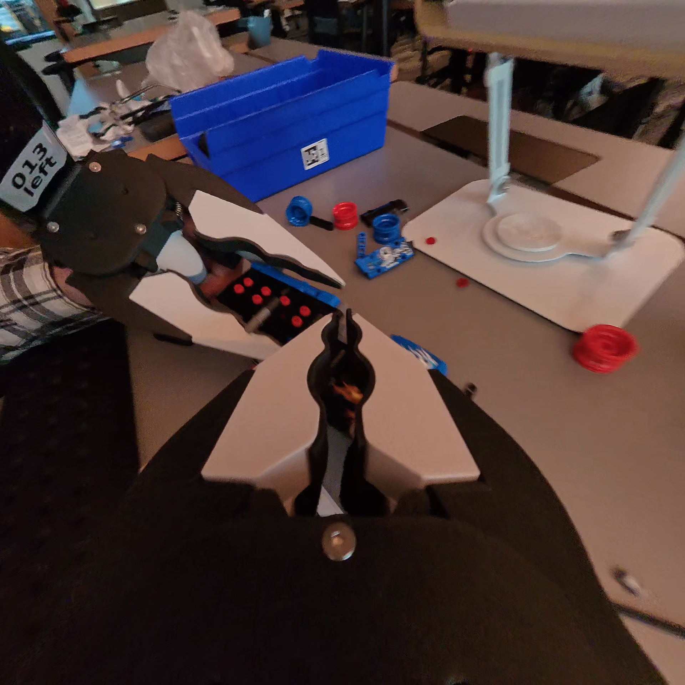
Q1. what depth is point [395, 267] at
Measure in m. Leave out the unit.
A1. 0.309

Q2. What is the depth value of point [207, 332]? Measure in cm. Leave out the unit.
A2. 16.2

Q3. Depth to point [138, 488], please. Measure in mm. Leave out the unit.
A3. 61

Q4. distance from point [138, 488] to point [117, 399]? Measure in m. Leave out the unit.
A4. 0.234

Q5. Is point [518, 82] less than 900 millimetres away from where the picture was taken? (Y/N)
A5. N

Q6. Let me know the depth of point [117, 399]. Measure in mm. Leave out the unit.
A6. 242

